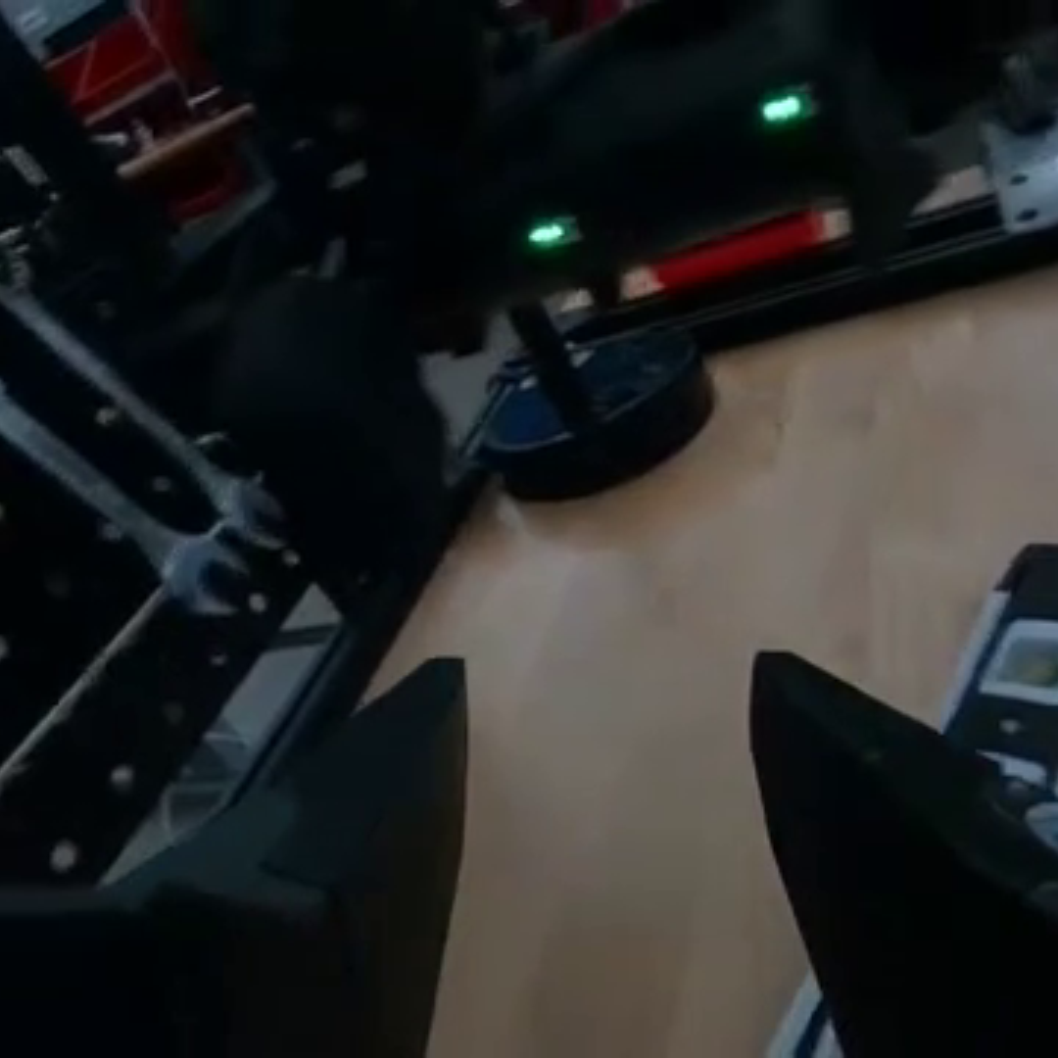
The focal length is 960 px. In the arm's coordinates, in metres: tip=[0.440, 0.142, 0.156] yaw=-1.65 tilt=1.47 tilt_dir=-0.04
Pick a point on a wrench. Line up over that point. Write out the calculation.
Wrench: at (186, 556)
Spot straight below the gripper: below the picture
Offset right in the picture ~ -0.176 m
Offset up in the picture ~ 0.238 m
Picture right, in the arm's axes = (cos(yaw), sin(yaw)) = (cos(-1.65), sin(-1.65)) = (-0.079, -0.997)
Picture up, in the arm's axes = (-sin(yaw), cos(yaw)) = (0.997, -0.079)
Move = offset right * picture right + offset up * picture up = -0.176 * (-0.079, -0.997) + 0.238 * (0.997, -0.079) = (0.251, 0.157) m
Target = tip + move = (0.440, 0.142) + (0.251, 0.157) = (0.691, 0.299) m
Distance to move = sqrt(0.251**2 + 0.157**2) = 0.296 m
Lined up before the move (within 0.02 m)? 0.296 >= 0.02, so no
